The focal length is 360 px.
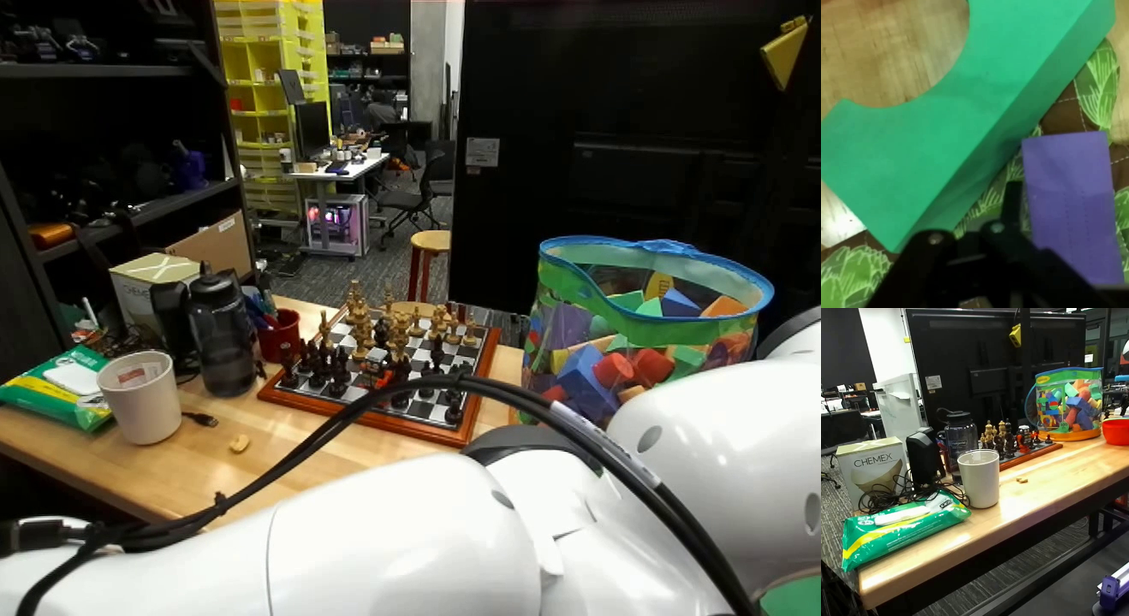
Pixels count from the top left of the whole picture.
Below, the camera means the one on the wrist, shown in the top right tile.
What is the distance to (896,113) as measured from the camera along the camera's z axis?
176 millimetres

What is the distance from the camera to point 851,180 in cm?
17.5

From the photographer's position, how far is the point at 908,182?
16.8cm

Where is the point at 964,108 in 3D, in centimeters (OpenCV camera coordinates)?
(-0.5, -2.0, 16.8)

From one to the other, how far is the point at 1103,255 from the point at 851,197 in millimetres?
114

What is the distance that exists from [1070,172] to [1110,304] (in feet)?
0.27

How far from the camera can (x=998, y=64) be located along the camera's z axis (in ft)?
0.55

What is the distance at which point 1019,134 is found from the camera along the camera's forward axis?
18.6 centimetres

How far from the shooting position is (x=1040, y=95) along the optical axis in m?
0.18

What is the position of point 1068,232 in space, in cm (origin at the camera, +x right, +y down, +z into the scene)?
(4.0, 3.4, 15.1)

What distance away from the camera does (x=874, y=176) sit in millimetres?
172

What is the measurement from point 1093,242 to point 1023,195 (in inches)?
1.41

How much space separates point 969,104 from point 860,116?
2.07 inches

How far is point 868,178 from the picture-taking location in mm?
173

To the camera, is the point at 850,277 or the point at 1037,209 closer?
the point at 1037,209

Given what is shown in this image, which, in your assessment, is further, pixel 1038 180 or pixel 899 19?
pixel 899 19

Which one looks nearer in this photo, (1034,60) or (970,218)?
(1034,60)

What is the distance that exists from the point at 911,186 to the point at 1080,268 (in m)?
0.08

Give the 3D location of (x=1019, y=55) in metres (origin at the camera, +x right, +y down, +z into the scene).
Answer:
(0.020, -0.045, 0.165)

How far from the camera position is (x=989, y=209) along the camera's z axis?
197 millimetres

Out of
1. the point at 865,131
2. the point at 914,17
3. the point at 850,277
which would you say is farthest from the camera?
the point at 914,17

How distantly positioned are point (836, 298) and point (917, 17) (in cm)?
16.4

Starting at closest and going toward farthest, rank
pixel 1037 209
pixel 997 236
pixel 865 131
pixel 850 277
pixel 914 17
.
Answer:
pixel 997 236
pixel 1037 209
pixel 865 131
pixel 850 277
pixel 914 17
